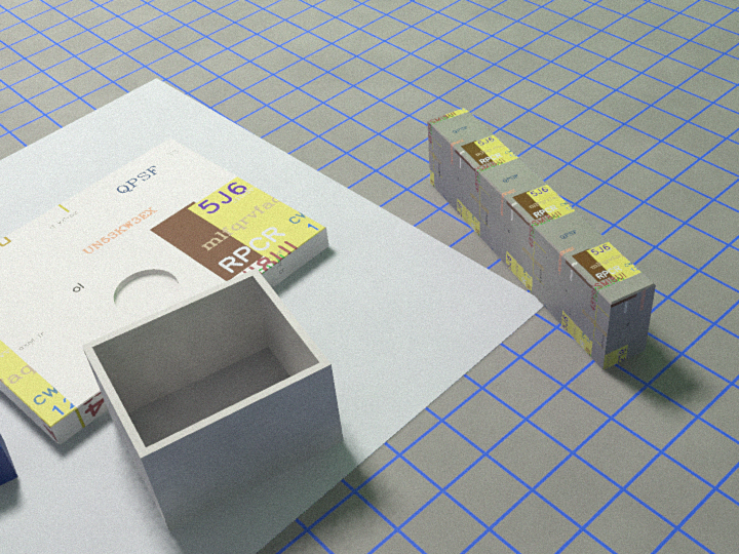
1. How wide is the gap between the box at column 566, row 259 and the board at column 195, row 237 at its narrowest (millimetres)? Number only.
76
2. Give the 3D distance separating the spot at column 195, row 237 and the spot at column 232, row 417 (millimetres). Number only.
168
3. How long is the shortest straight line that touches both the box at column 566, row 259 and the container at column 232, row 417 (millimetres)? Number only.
127
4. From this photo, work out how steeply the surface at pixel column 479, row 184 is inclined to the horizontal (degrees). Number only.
90
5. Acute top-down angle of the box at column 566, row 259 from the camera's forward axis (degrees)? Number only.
22
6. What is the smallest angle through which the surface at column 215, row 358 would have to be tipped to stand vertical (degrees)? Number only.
0
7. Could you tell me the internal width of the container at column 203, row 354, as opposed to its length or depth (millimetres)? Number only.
66
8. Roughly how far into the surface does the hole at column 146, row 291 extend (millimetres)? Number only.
3
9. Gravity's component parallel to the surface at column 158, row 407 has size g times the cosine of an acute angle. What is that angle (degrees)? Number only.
90
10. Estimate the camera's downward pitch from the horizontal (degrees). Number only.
43
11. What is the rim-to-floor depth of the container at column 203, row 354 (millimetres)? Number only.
49
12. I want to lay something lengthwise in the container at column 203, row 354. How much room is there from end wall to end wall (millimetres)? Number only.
80
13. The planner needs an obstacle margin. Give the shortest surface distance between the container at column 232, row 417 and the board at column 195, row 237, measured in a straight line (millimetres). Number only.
7
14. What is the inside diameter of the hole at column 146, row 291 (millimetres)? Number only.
35
